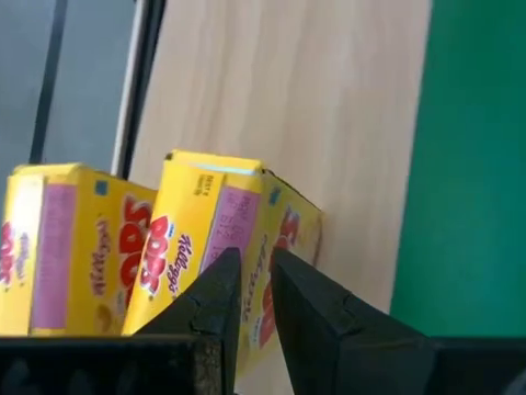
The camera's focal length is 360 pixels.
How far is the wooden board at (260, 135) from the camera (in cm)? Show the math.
Physical span ≈ 19.2 cm
Opposite edges: (142, 120), (409, 155)
Apparent span = √((409 - 142)² + (155 - 120)²) = 269 px
Distance = focal length × physical span / apparent span = 360 × 19.2 / 269 = 25.7 cm
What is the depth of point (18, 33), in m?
1.655
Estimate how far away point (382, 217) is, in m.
0.211
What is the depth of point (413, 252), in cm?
24.2
